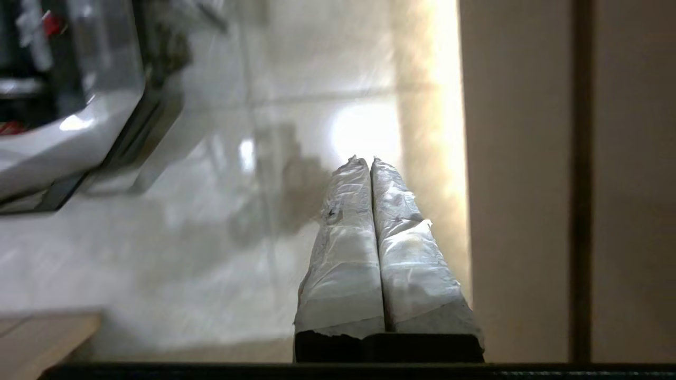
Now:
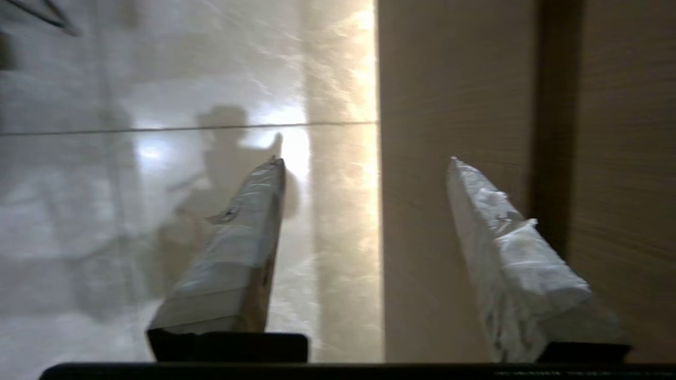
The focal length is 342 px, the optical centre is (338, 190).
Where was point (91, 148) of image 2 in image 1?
[239, 118]
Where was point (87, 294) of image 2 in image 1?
[238, 228]
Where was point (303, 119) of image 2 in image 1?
[393, 85]
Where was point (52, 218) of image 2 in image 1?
[215, 171]
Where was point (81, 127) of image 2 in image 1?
[232, 103]
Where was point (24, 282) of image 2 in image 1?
[198, 217]
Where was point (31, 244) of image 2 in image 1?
[202, 190]
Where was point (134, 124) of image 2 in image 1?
[268, 99]
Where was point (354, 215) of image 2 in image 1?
[437, 163]
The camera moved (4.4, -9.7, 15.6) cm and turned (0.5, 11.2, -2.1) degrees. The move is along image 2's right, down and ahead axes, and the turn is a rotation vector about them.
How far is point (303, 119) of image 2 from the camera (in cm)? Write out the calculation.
Same point in image 1: (393, 85)
Lens distortion: small
Without the rotation = (393, 85) rotated by (-0.5, -11.2, 2.1) degrees = (329, 90)
Disparity in y = 90 - 119 = -29 px
Pixels from centre = 90 - 190 = -100 px
Depth = (focal length * move down - pixels from centre * move ahead) / disparity = (342 * (-9.7) - (-100) * 15.6) / (-29) = (-3317.4 - (-1560)) / (-29) = -1757.4 / (-29) = 60.6 cm
